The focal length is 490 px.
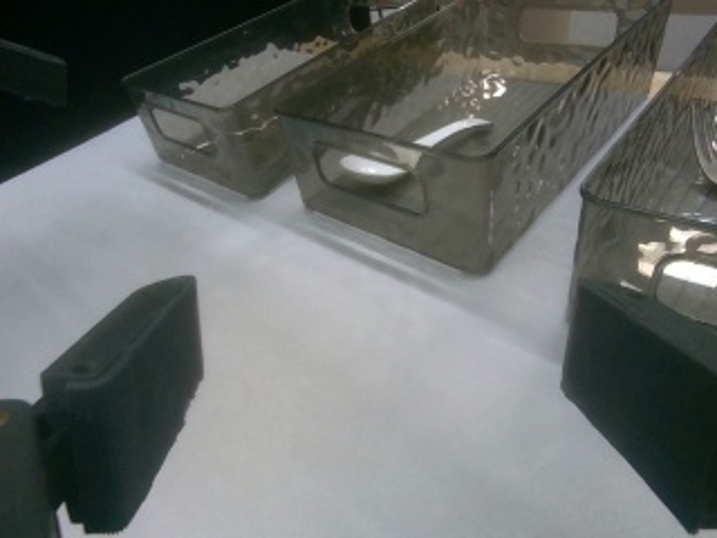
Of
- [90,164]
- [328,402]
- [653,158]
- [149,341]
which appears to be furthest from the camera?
[90,164]

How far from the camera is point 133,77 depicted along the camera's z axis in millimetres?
402

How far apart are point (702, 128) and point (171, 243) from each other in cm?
37.9

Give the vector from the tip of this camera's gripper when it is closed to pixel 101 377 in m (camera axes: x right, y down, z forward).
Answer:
(-0.037, 0.007, -0.052)

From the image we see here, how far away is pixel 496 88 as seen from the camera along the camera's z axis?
1.464ft

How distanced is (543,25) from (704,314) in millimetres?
324

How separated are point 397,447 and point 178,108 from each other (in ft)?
0.950

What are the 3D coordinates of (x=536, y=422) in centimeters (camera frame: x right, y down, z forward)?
(7.5, 6.5, 20.8)

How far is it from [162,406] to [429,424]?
0.159 m

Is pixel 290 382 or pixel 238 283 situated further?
pixel 238 283

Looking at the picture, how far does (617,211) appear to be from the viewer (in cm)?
18.7

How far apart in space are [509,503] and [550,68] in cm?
38.1

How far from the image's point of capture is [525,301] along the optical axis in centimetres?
25.8

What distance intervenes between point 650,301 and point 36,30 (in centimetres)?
73.7

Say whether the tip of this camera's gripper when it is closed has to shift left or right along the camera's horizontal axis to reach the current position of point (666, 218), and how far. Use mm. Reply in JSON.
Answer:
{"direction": "right", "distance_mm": 104}

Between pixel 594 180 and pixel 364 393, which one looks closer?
pixel 594 180

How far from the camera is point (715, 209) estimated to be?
286 mm

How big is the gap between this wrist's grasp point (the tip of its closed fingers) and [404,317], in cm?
15.3

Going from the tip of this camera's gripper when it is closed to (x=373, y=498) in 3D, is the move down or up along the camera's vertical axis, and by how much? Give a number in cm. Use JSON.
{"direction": "down", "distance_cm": 8.5}

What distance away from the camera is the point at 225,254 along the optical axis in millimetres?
330

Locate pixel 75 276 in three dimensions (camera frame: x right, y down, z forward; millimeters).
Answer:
(-202, 6, 338)

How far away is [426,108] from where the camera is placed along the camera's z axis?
1.411ft

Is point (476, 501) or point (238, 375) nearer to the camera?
point (476, 501)

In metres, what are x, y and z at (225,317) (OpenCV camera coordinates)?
(-0.079, 0.028, 0.284)

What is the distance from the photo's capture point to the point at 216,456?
0.218 meters

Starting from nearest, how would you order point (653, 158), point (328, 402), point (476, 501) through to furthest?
point (476, 501) < point (328, 402) < point (653, 158)

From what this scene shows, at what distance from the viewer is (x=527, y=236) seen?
0.295 meters
